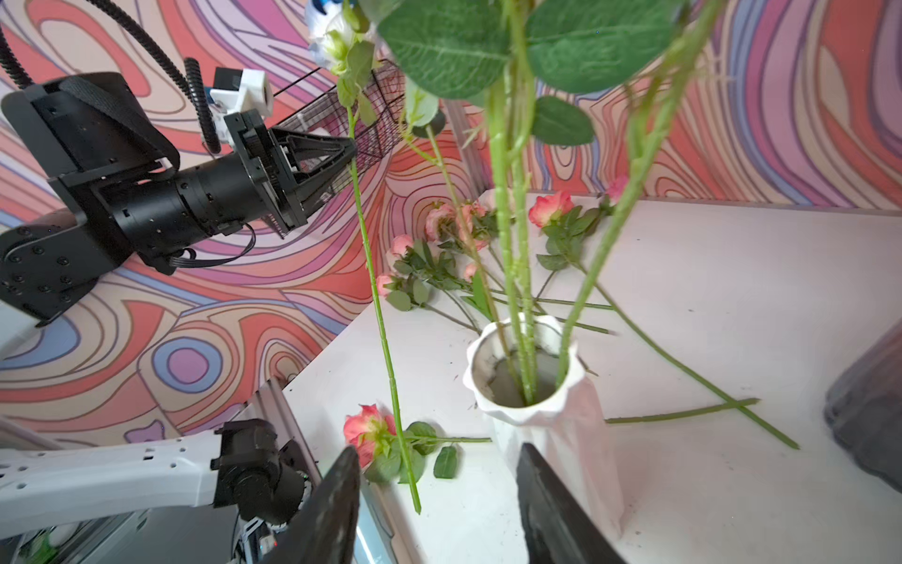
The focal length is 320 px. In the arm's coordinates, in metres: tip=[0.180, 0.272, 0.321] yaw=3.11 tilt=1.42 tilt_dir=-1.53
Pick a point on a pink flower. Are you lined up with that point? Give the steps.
Pink flower: at (368, 426)
Where the gripper would land if lowered vertically: below the image
Error right in the image ≈ -0.214 m
Error up in the image ≈ 0.205 m
Image right, in the arm's axes = (cos(yaw), sin(yaw)) = (cos(3.11), sin(3.11)) = (-1.000, 0.032)
Image up, in the arm's axes = (-sin(yaw), cos(yaw)) = (-0.032, -1.000)
Move = error right * image right + error up * image up = -0.214 * (-1.000, 0.032) + 0.205 * (-0.032, -1.000) = (0.207, -0.212) m
New position = tip + move = (0.180, 0.272) + (0.207, -0.212) = (0.387, 0.060) m
Distance to move = sqrt(0.207^2 + (-0.212)^2) = 0.296 m
Lined up (within 0.02 m)? 0.296 >= 0.02, so no
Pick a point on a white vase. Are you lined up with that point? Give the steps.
White vase: at (562, 424)
Where the gripper would land if lowered vertically: below the image
Error right in the image ≈ 0.040 m
Error up in the image ≈ 0.049 m
Image right, in the arm's axes = (cos(yaw), sin(yaw)) = (cos(3.11), sin(3.11)) = (-1.000, 0.032)
Image up, in the arm's axes = (-sin(yaw), cos(yaw)) = (-0.032, -1.000)
Move = error right * image right + error up * image up = 0.040 * (-1.000, 0.032) + 0.049 * (-0.032, -1.000) = (-0.042, -0.048) m
New position = tip + move = (0.180, 0.272) + (-0.042, -0.048) = (0.138, 0.224) m
Distance to move = sqrt((-0.042)^2 + (-0.048)^2) = 0.064 m
Lined up (within 0.02 m)? 0.064 >= 0.02, so no
